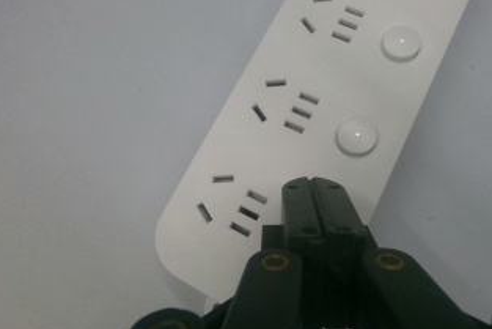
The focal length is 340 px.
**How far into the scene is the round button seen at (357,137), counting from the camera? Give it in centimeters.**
Roughly 12.3 centimeters.

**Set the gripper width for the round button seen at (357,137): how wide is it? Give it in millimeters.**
Roughly 14 millimeters.

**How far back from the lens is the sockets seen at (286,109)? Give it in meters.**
Roughly 0.128 meters.

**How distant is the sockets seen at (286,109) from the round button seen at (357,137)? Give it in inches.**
Roughly 1.1 inches.

